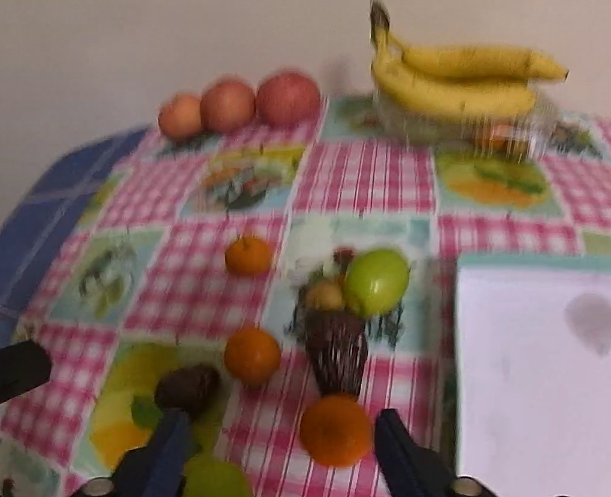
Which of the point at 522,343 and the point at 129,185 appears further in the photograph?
the point at 129,185

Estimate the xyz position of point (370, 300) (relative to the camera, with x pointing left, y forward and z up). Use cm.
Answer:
(-3.9, 21.6, -3.0)

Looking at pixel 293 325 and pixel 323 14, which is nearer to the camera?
pixel 293 325

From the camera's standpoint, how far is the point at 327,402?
172 mm

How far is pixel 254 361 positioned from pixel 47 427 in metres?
0.195

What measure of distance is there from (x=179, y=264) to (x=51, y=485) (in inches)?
8.53

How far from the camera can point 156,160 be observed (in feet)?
1.495

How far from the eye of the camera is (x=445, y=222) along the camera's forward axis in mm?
273

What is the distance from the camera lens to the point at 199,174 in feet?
1.296

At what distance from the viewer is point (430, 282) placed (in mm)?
245

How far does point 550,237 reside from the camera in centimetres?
24.2

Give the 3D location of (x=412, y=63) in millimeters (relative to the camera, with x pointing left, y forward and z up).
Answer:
(-106, 322, 187)

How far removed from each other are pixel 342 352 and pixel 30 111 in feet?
2.550

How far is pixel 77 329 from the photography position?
28.4 centimetres

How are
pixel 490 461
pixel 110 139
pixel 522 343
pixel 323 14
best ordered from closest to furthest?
pixel 490 461
pixel 522 343
pixel 323 14
pixel 110 139

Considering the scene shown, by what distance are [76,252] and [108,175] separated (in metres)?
0.158

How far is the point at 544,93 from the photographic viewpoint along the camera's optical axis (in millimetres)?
301

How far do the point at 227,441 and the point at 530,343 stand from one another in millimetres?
199

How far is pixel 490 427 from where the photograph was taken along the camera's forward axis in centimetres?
16.7

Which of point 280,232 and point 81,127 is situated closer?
point 280,232

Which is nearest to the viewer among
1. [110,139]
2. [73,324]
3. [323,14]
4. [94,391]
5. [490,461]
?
[490,461]

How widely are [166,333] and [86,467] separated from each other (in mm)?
120

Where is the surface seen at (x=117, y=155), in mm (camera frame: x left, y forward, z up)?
(292, 520, 160)
